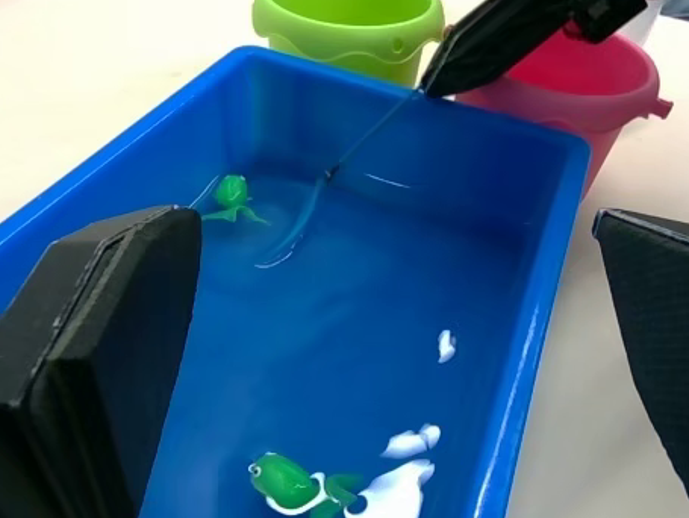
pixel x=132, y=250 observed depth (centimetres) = 7.0
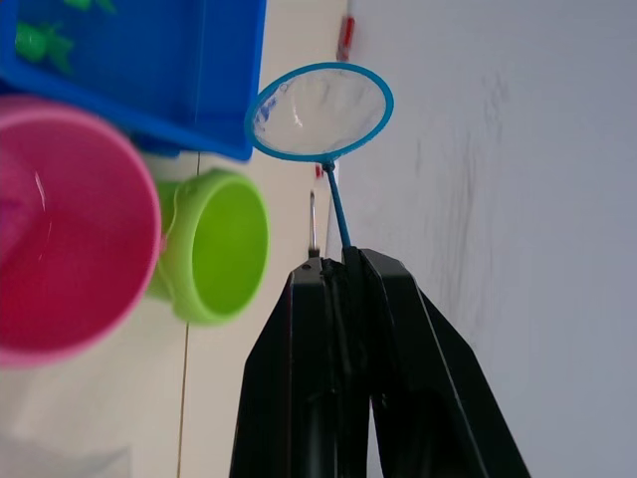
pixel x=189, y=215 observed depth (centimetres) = 24.7
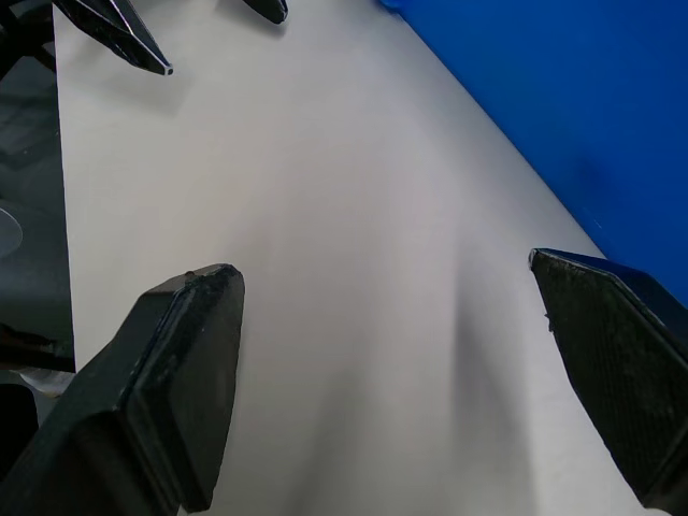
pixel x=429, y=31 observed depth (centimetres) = 22.0
